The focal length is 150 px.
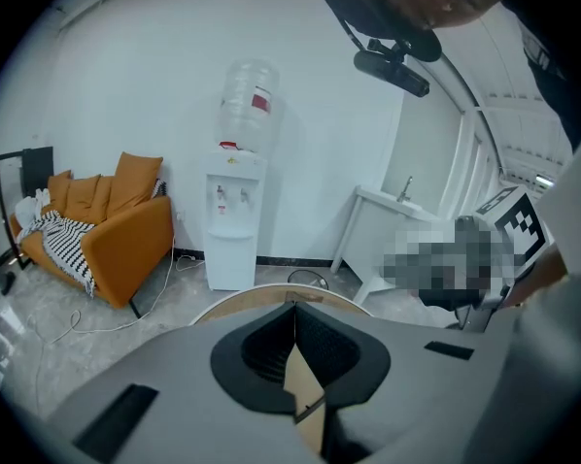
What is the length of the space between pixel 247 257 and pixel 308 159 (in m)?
0.757

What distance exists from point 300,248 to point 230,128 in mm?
999

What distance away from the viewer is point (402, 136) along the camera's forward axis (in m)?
1.074

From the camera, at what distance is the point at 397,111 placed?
84.5 centimetres

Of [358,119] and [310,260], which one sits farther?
[310,260]

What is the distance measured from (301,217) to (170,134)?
3.622ft

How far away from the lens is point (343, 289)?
1.174 m

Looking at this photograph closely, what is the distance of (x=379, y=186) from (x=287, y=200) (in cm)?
82.5

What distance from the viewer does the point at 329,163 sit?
3.204ft

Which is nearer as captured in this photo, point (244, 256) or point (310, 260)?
point (244, 256)

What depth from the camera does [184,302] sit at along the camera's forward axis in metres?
0.755

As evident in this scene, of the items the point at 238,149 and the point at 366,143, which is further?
the point at 366,143

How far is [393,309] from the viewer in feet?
3.382

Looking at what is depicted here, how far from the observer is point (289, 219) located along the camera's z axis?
43.86 inches

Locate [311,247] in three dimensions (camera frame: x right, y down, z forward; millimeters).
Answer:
(183, 132, 1267)

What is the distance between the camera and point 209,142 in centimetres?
77.4

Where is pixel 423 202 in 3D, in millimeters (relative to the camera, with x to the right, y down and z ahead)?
(1741, -389, 1505)
